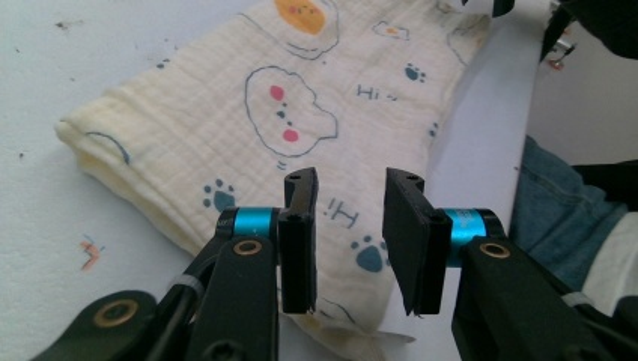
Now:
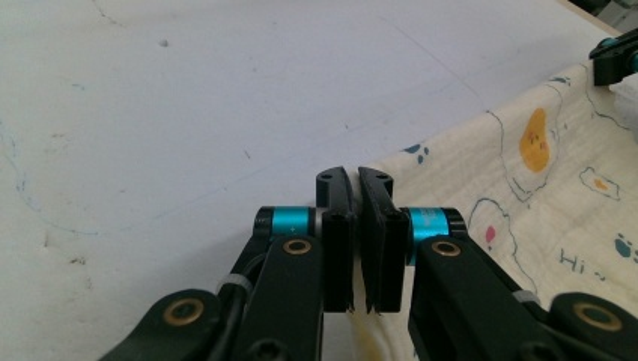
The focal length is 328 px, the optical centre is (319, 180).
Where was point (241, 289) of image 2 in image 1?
on the gripper
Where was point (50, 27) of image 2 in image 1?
out of view
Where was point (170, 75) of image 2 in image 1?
out of view
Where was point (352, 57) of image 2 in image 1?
out of view
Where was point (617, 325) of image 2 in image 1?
on the gripper
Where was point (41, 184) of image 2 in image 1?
out of view
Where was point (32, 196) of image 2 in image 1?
out of view
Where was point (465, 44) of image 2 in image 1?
out of view
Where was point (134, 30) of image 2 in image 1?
out of view
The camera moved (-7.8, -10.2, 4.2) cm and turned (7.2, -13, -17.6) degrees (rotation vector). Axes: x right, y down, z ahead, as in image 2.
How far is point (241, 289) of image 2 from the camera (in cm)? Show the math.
Same point in image 1: it moves with the camera, so can't triangulate
Estimated depth ≈ 6.6 cm
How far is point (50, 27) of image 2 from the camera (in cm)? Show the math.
Same point in image 1: out of view, so can't triangulate
Estimated depth ≈ 19.3 cm
